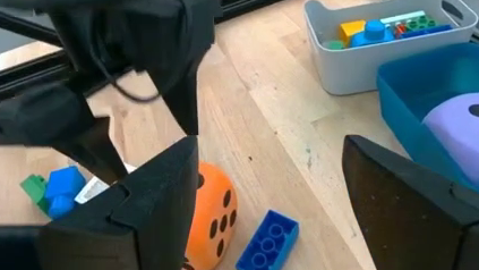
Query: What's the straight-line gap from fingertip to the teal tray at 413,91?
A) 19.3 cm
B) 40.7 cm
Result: B)
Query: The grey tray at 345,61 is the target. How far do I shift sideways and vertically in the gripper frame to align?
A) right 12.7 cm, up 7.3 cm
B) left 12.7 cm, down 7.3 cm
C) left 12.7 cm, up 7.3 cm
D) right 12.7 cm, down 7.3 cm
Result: D)
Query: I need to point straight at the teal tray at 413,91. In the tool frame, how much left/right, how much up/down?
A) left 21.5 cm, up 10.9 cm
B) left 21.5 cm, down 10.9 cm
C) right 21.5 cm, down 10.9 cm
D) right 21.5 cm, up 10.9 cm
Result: C)
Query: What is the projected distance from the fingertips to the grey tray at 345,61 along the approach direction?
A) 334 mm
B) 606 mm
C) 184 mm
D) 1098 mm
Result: A)
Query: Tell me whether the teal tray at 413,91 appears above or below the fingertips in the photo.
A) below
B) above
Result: B)
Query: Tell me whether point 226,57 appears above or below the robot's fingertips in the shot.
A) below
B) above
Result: B)
